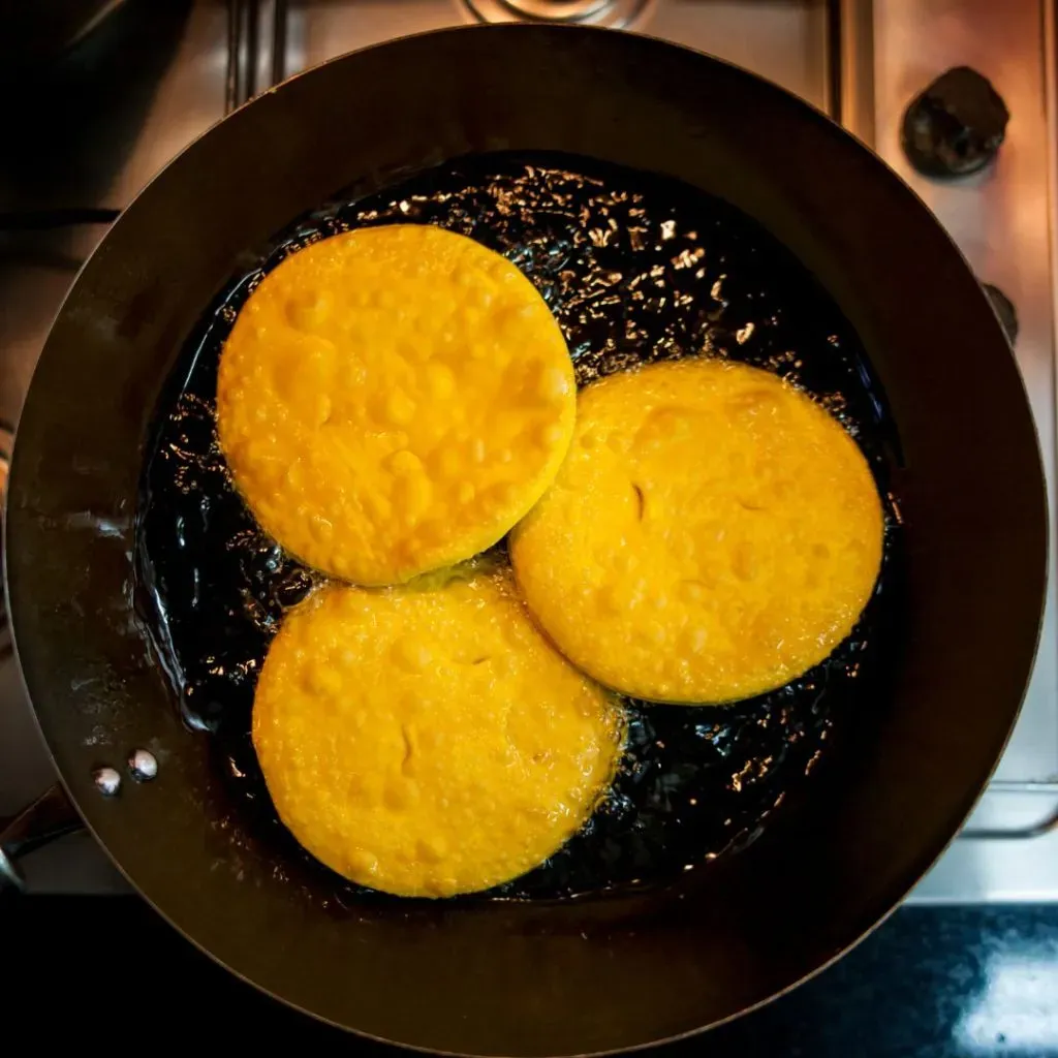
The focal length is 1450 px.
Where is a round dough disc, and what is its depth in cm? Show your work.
Position in the image: (702, 534)
Edges: (530, 608), (867, 465)
Apparent span = sqrt((867 - 530)^2 + (608 - 465)^2) = 366 px
Physical span: about 10.6 cm
Distance = focal length * physical span / apparent span = 1450 * 10.6 / 366 = 42.0 cm
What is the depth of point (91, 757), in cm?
43.8
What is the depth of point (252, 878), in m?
0.45
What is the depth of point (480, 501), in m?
0.41
